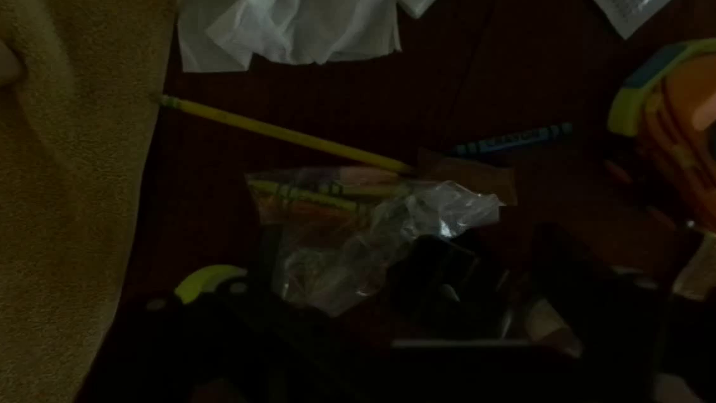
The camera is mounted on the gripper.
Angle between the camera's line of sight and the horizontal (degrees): 73°
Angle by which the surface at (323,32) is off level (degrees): 9°
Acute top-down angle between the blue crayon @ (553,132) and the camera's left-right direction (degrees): 10°
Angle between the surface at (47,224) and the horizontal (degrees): 4°
